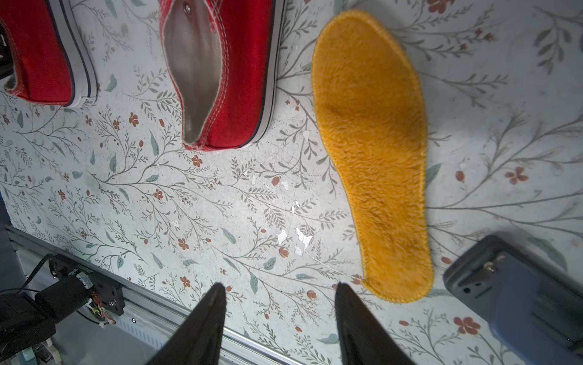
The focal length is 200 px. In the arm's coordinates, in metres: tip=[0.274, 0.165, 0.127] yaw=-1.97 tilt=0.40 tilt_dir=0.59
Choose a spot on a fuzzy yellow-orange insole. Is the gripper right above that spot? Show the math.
Fuzzy yellow-orange insole: pixel (369, 107)
Spot straight below the gripper: (324, 203)
Error right in the image ≈ 0.034 m
Error up in the image ≈ 0.085 m
Image right, in the arm's axes = (cos(yaw), sin(yaw)) = (cos(-1.97), sin(-1.97)) = (-0.389, -0.921)
Image up, in the arm's axes = (-sin(yaw), cos(yaw)) = (0.921, -0.389)
Move = error right · image right + error up · image up = 0.034 · (-0.389, -0.921) + 0.085 · (0.921, -0.389) = (0.065, -0.064) m
New position = tip + move = (0.274, 0.165) + (0.065, -0.064) = (0.339, 0.101) m
Length of the move = √(0.065² + (-0.064)²) = 0.091 m
Lined up (within 0.02 m)? 0.091 ≥ 0.02, so no
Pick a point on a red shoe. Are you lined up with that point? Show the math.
Red shoe: pixel (219, 37)
Spot straight below the gripper: (324, 203)
Error right in the image ≈ -0.067 m
Error up in the image ≈ 0.125 m
Image right, in the arm's axes = (cos(yaw), sin(yaw)) = (cos(-1.97), sin(-1.97)) = (-0.389, -0.921)
Image up, in the arm's axes = (-sin(yaw), cos(yaw)) = (0.921, -0.389)
Move = error right · image right + error up · image up = -0.067 · (-0.389, -0.921) + 0.125 · (0.921, -0.389) = (0.141, 0.013) m
New position = tip + move = (0.274, 0.165) + (0.141, 0.013) = (0.415, 0.178) m
Length of the move = √(0.141² + 0.013²) = 0.142 m
Lined up (within 0.02 m)? 0.142 ≥ 0.02, so no
